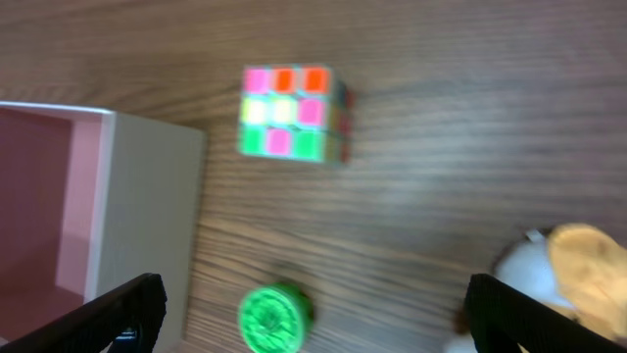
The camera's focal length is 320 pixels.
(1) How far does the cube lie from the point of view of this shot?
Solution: Roughly 7.5 inches from the viewpoint.
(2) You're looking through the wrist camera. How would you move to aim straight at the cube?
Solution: Slide 0.4 inches to the left and 1.0 inches up.
